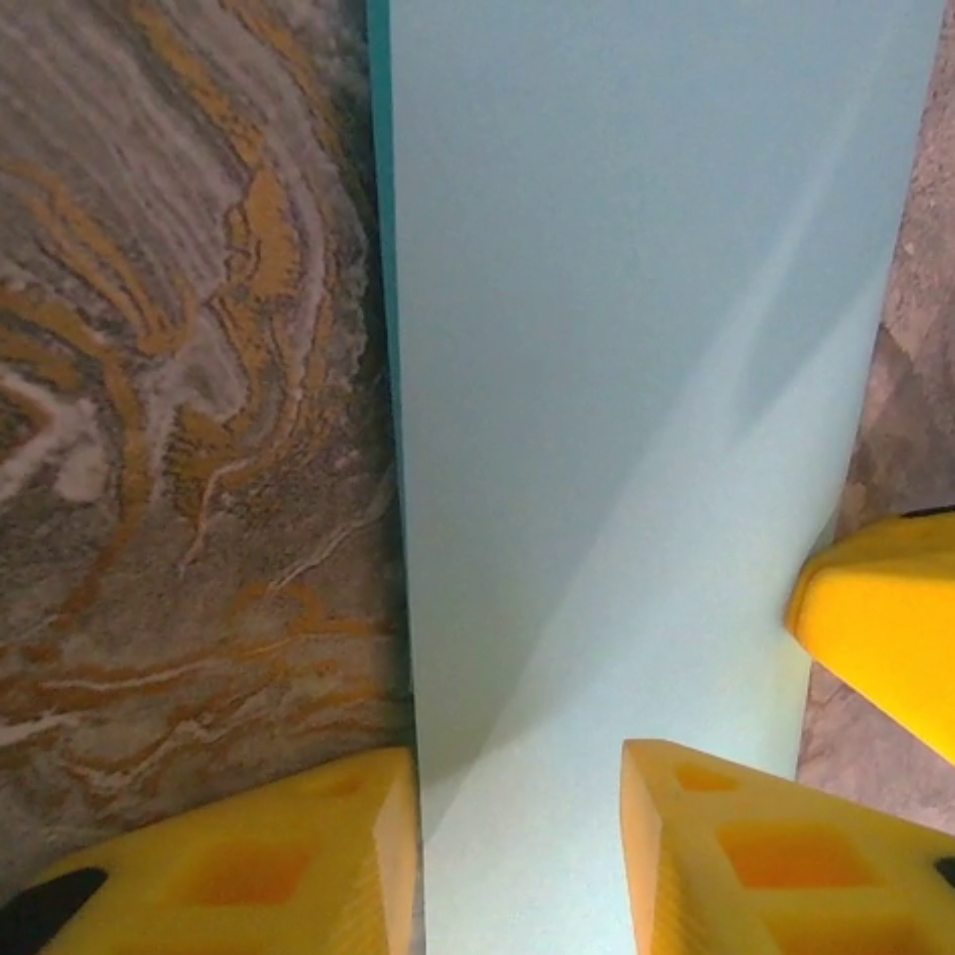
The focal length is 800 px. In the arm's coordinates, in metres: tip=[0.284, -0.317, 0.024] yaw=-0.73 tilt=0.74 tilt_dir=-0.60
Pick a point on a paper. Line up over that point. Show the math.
Paper: at (657, 303)
Spot straight below the gripper: (472, 752)
Gap right in the image ≈ 0.028 m
Gap up in the image ≈ 0.052 m
Image right, in the arm's axes = (cos(yaw), sin(yaw)) = (cos(-0.73), sin(-0.73)) = (0.745, -0.667)
Image up, in the arm's axes = (-sin(yaw), cos(yaw)) = (0.667, 0.745)
Move = gap right × image right + gap up × image up = 0.028 × (0.745, -0.667) + 0.052 × (0.667, 0.745) = (0.056, 0.020) m
Goal = tip + move = (0.284, -0.317) + (0.056, 0.020) = (0.340, -0.297) m
Length of the move = √(0.056² + 0.020²) = 0.059 m
Lined up already (within 0.02 m)? 0.059 ≥ 0.02, so no
